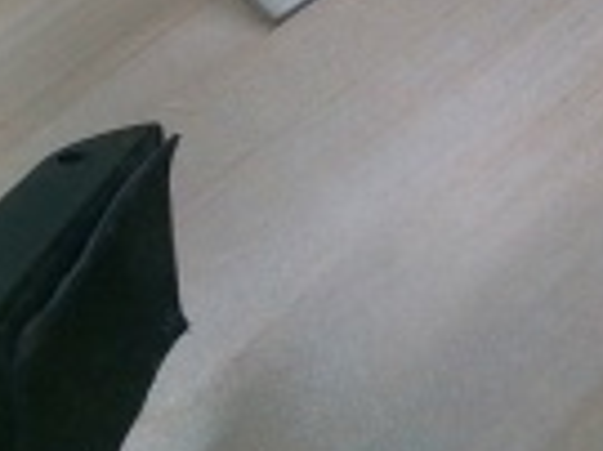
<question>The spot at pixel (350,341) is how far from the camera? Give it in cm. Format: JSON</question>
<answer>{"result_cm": 13.2}</answer>
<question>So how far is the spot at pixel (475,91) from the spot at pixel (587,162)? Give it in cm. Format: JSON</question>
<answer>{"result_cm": 2.0}</answer>
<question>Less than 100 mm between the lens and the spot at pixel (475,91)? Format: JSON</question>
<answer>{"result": false}</answer>
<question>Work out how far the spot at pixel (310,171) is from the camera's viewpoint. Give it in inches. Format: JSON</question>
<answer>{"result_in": 5.6}</answer>
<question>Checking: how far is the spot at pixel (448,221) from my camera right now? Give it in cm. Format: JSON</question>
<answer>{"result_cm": 13.7}</answer>
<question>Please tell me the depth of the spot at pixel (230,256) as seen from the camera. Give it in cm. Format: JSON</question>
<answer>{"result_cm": 13.8}</answer>
